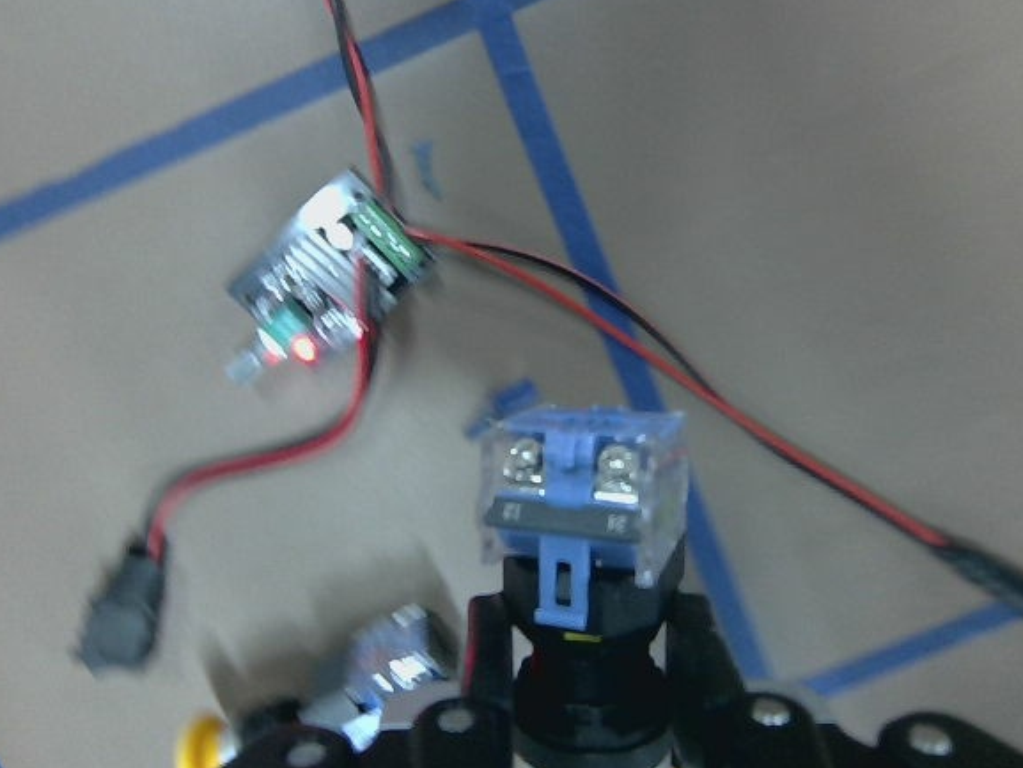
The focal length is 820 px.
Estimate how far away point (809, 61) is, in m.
0.237
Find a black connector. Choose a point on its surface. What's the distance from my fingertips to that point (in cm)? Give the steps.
Where the fingertips would meet: pixel (586, 645), depth ≈ 16.0 cm
Black connector: pixel (121, 626), depth ≈ 24.3 cm
Ahead = object depth - fingertip depth = 24.3 - 16.0 = 8.3 cm
Right of the fingertips ≈ -13.1 cm
Down from the fingertips ≈ 2.4 cm
Total distance = sqrt(ahead^2 + right^2 + down^2) = sqrt(8.3^2 + (-13.1)^2 + 2.4^2) = 15.7 cm
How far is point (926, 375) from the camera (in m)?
0.255
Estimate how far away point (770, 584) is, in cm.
26.4
